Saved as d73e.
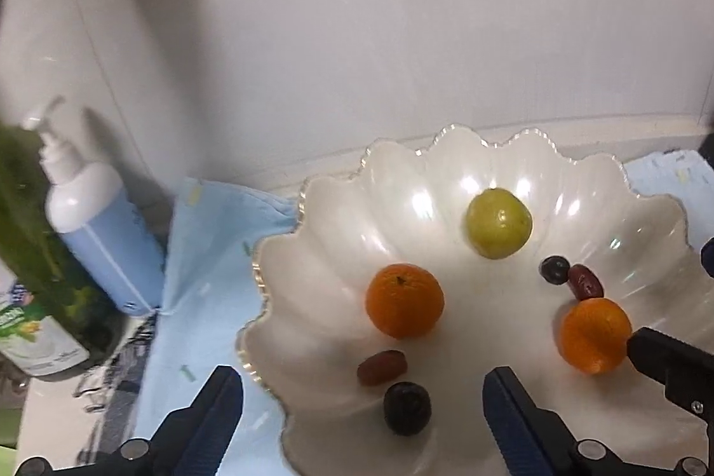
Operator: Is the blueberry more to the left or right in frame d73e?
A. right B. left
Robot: A.
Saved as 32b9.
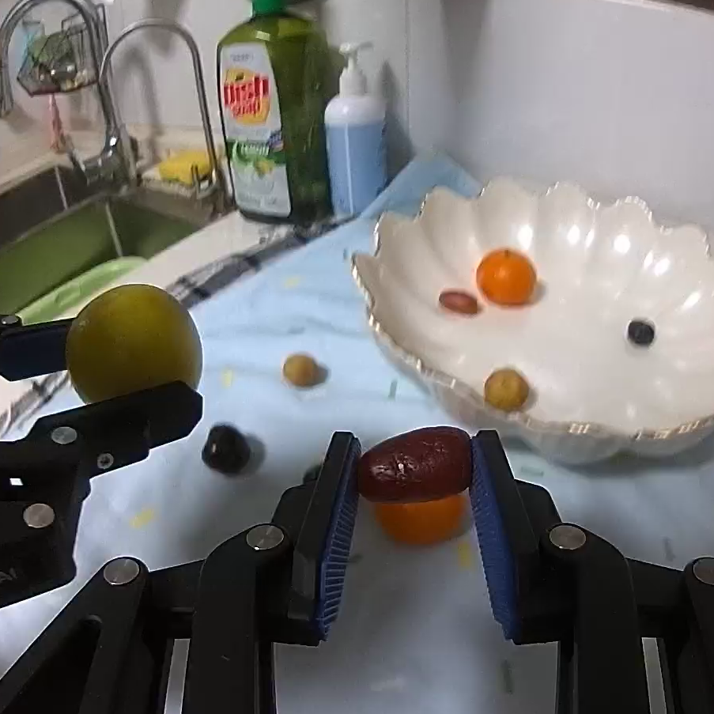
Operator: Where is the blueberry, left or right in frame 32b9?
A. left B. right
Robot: B.
